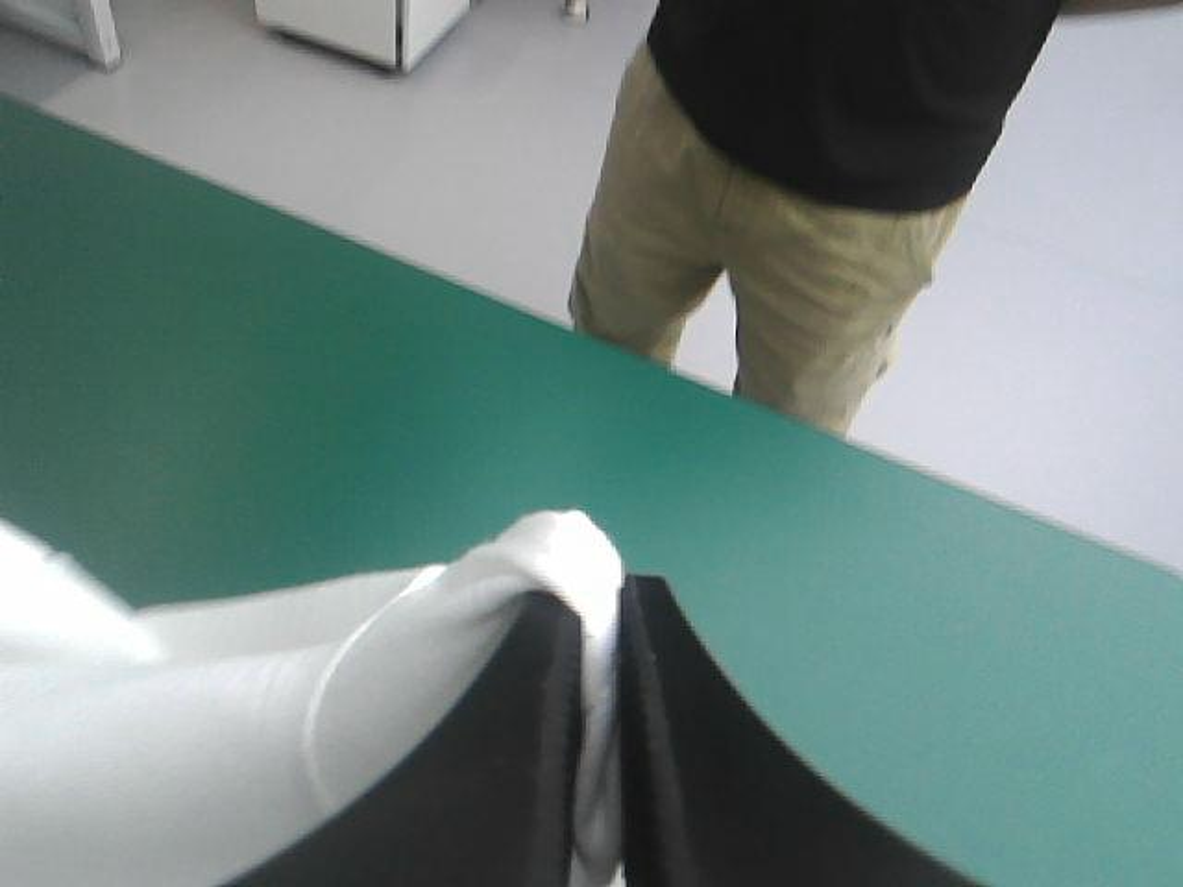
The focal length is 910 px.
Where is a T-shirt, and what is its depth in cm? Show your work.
Location: (864, 102)
Endpoints: (681, 105), (1010, 105)
Span in pixels = 1010 - 681 = 329 px
True span ≈ 26.2 cm
Distance = focal length × true span / span in pixels = 910 × 26.2 / 329 = 72.5 cm
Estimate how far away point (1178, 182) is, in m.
2.560
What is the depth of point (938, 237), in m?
0.818
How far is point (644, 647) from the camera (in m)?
0.097
